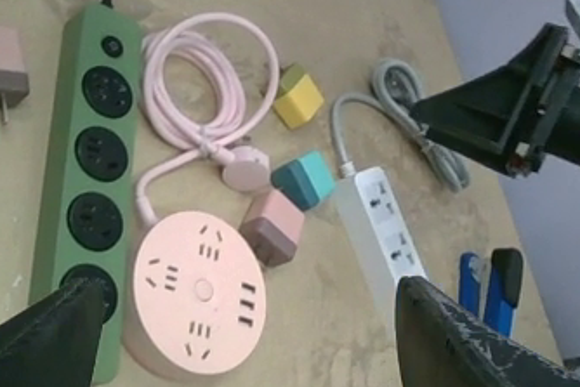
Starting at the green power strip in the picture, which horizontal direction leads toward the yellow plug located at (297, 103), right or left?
right
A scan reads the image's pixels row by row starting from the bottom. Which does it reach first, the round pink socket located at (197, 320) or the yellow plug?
the round pink socket
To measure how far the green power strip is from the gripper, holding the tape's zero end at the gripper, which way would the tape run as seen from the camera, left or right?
left
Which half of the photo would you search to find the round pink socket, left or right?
left
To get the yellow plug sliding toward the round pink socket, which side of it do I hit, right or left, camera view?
right
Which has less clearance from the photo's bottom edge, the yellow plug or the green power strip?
the green power strip
